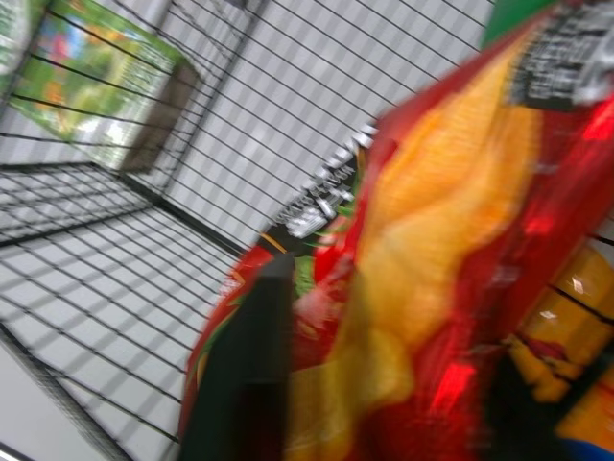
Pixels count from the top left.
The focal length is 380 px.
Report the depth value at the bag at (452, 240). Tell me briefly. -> Around 7.0 centimeters.
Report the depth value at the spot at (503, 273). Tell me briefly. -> Around 6.4 centimeters.
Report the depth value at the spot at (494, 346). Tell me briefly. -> Around 6.8 centimeters.
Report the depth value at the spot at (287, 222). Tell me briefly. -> Around 14.7 centimeters.
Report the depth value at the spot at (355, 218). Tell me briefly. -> Around 10.6 centimeters.
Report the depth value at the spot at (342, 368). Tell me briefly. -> Around 7.7 centimeters.
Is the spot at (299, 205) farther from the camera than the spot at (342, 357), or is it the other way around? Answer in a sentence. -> The spot at (299, 205) is further.
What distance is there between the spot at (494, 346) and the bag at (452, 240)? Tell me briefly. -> About 2.0 centimeters.
